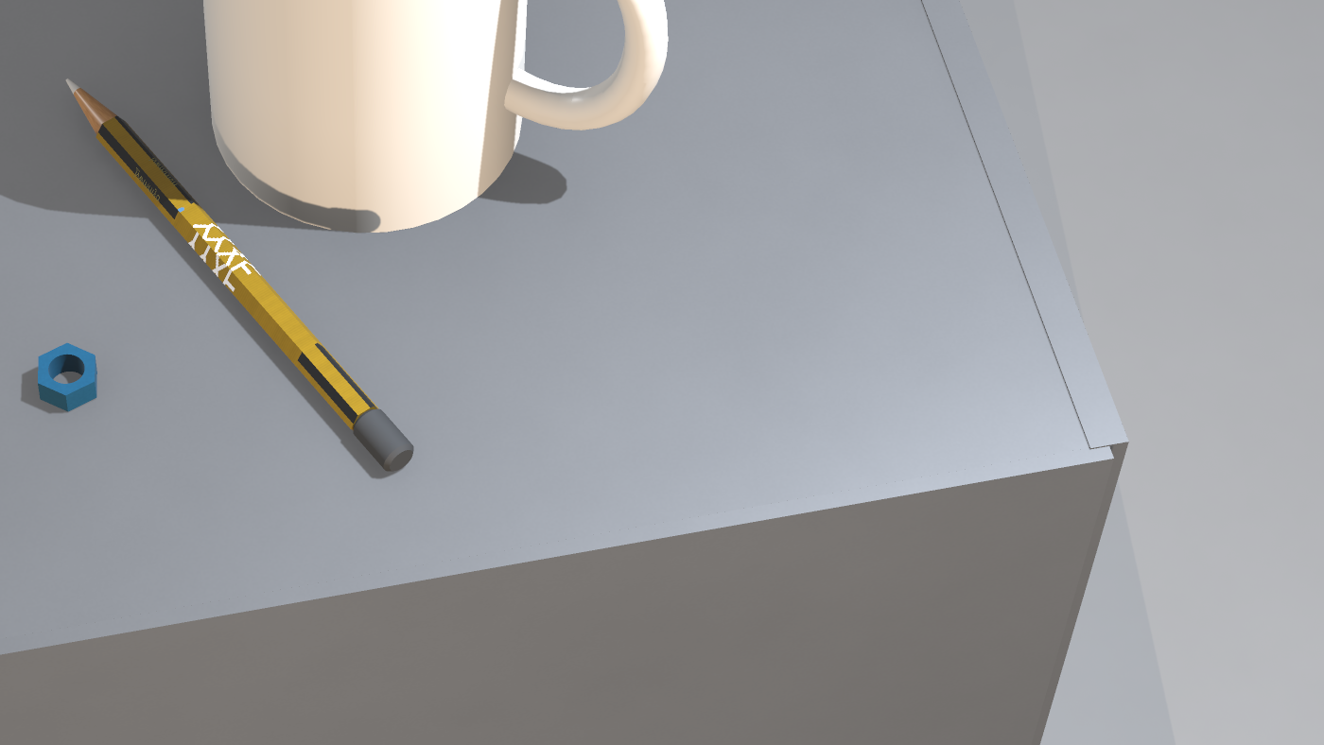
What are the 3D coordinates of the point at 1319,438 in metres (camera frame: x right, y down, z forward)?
(0.397, 0.040, 2.136)

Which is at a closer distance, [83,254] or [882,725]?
[83,254]

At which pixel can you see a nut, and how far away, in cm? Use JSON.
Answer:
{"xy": [64, 363], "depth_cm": 81.2}

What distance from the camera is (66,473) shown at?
31.45 inches

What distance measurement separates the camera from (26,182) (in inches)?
33.30

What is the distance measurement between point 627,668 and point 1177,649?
1.24 meters

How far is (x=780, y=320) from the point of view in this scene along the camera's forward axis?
835 millimetres

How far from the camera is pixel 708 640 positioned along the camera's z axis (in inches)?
33.11

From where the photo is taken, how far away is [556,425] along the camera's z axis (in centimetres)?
81.4

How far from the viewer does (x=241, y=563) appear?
788 millimetres

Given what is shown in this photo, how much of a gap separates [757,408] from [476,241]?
81mm

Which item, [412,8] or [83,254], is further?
[83,254]

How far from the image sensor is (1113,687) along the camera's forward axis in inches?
79.77

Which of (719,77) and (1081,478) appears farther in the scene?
(719,77)

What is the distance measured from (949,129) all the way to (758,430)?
4.09 inches

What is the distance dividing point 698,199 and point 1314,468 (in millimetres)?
1328

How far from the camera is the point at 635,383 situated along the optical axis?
82.2cm

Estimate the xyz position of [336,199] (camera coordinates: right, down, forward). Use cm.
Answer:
(-7.7, -4.1, 83.3)
